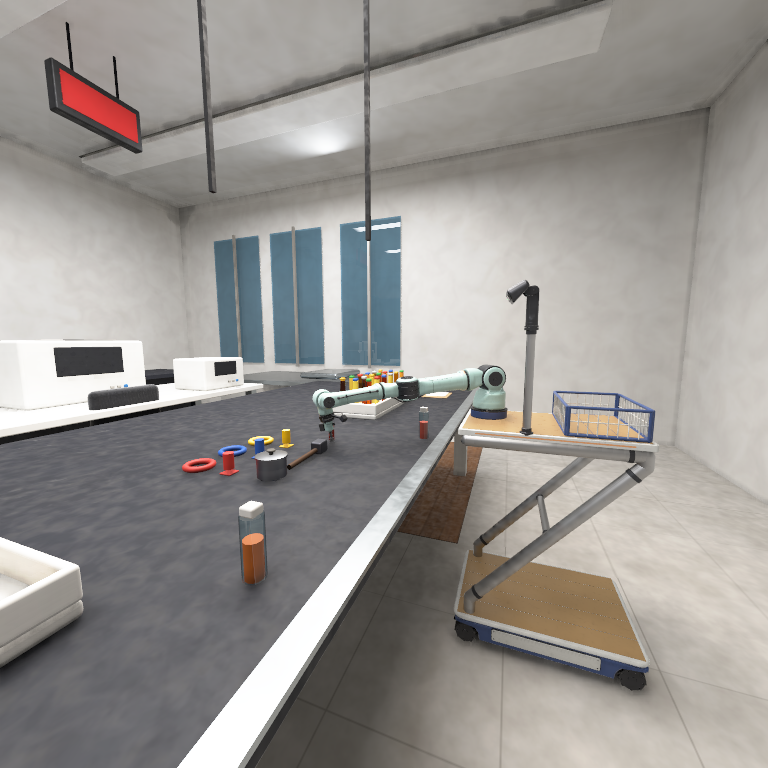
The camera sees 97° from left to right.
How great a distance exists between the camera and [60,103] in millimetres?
2768

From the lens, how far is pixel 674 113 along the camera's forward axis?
13.017 feet

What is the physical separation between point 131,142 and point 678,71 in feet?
17.76

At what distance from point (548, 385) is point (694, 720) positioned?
12.962 feet

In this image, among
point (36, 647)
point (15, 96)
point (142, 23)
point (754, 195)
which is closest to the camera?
point (36, 647)

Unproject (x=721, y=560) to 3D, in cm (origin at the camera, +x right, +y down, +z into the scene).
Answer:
(206.4, 107.9, 207.2)

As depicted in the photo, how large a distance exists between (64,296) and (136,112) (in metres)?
3.22

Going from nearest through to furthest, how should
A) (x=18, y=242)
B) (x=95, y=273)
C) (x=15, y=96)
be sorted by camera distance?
1. (x=15, y=96)
2. (x=18, y=242)
3. (x=95, y=273)

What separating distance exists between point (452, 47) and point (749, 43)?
267.7cm

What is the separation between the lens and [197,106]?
3830mm

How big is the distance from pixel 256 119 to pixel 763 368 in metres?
5.58

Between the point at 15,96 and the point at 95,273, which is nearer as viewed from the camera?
the point at 15,96

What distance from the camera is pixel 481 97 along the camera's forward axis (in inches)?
145.69

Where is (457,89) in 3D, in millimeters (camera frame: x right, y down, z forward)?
(777, -3113, 3582)

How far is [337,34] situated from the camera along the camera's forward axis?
2939 millimetres

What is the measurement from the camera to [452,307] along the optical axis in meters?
5.10

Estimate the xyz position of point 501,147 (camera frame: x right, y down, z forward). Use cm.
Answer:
(160.6, -323.2, 463.1)

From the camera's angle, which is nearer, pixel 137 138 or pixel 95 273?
pixel 137 138

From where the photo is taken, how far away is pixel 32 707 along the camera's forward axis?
43.0cm

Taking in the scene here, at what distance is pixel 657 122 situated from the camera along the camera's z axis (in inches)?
158.72

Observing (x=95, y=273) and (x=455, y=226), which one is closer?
(x=455, y=226)

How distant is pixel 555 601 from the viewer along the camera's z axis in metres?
1.56

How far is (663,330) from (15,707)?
560.7 centimetres
